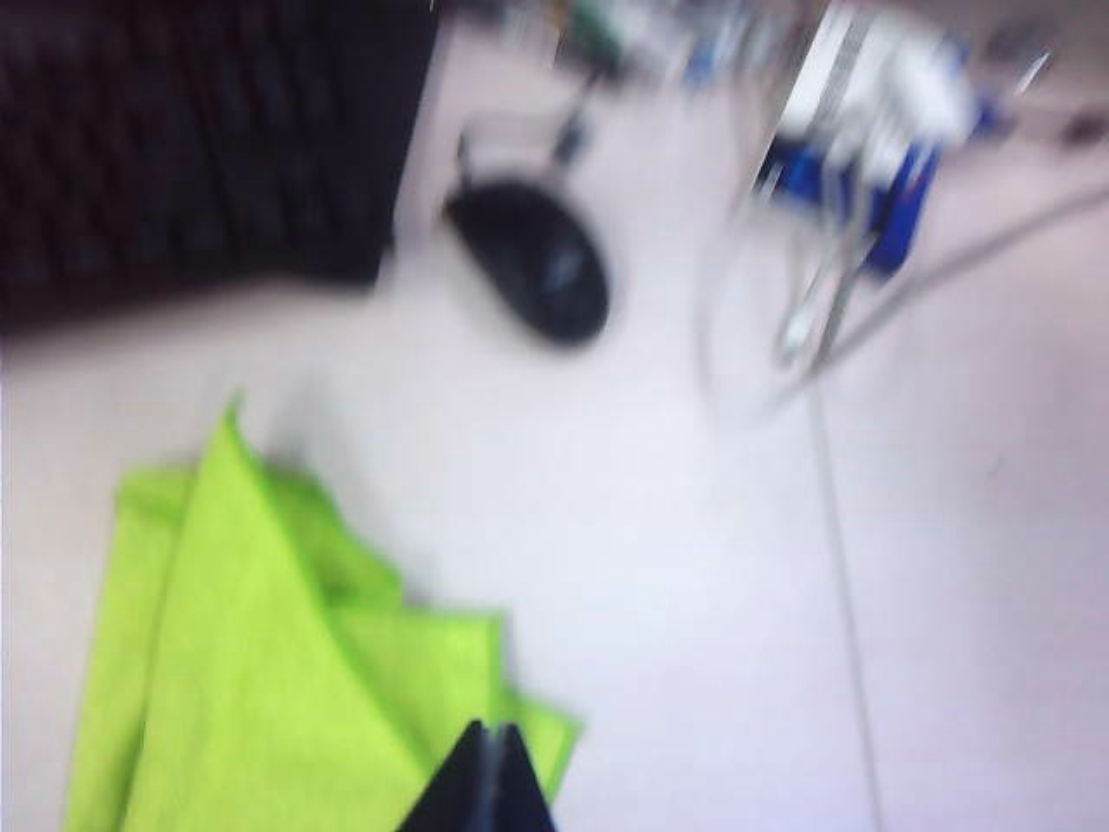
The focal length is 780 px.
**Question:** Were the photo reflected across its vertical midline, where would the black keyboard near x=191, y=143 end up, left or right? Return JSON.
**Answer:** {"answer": "right"}

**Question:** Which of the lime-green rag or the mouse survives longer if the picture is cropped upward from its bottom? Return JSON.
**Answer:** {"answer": "the mouse"}

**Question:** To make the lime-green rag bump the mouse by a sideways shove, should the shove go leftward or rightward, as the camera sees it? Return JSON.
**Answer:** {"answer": "rightward"}

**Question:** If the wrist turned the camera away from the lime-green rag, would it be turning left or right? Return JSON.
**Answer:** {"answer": "right"}

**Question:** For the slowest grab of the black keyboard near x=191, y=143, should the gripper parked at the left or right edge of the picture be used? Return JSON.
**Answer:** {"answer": "right"}

